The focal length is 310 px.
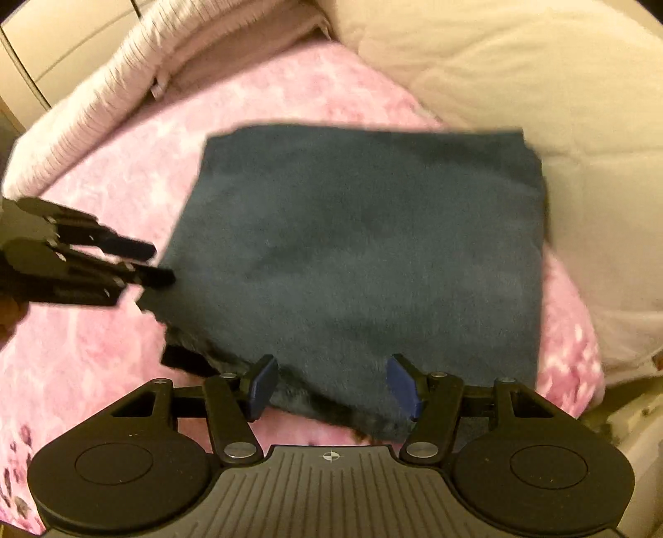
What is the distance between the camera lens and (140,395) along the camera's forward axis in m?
0.075

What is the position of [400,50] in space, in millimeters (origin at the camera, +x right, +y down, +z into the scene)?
(117, -355, 358)

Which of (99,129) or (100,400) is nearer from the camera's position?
(100,400)

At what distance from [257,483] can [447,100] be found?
427mm

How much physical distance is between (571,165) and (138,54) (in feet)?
2.448

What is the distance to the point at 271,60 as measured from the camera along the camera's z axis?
535mm

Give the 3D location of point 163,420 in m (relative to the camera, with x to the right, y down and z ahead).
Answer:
(-0.040, 0.034, 0.065)

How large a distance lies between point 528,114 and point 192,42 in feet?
2.072

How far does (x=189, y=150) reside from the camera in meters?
0.447

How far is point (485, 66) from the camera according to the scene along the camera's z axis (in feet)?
0.785

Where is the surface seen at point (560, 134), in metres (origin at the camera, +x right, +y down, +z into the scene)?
(0.216, -0.137, 0.195)

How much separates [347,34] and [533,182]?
0.519m

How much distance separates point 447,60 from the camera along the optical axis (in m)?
0.286

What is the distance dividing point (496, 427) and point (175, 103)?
0.741 meters

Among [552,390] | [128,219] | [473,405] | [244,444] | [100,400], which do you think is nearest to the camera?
[244,444]

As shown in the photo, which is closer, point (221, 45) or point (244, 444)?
point (244, 444)

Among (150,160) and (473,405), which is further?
(150,160)

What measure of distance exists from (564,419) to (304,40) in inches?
31.33

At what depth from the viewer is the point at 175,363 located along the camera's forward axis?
0.262 meters

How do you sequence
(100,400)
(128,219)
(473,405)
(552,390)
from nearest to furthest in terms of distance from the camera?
(473,405) → (552,390) → (100,400) → (128,219)

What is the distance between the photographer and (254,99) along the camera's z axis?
47.2 centimetres

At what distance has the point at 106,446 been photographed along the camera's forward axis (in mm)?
49

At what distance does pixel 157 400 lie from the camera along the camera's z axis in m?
0.073
